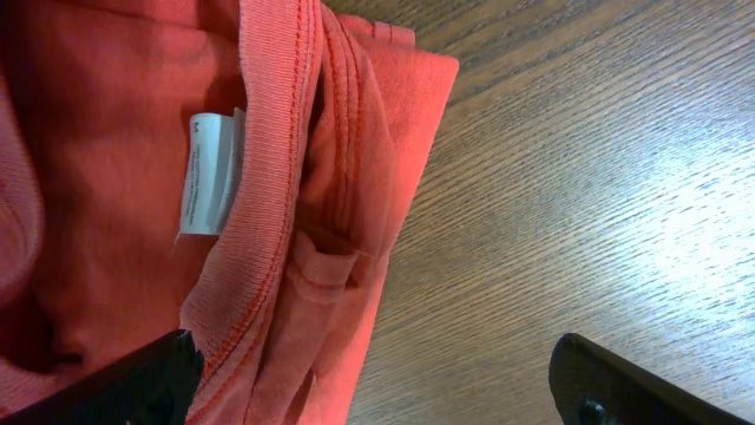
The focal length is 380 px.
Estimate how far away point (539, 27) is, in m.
0.140
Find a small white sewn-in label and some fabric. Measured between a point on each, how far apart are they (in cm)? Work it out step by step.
Small white sewn-in label: at (216, 130), depth ~ 10.5 cm
Fabric: at (116, 66), depth ~ 10.9 cm
Difference across the image ~ 3.6 cm
Depth difference = 10.9 - 10.5 = 0.4 cm
Total distance = sqrt(difference across the image**2 + depth difference**2) = sqrt(3.6**2 + 0.4**2) = 3.6 cm
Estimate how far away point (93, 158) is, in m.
0.111
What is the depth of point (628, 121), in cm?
14.5
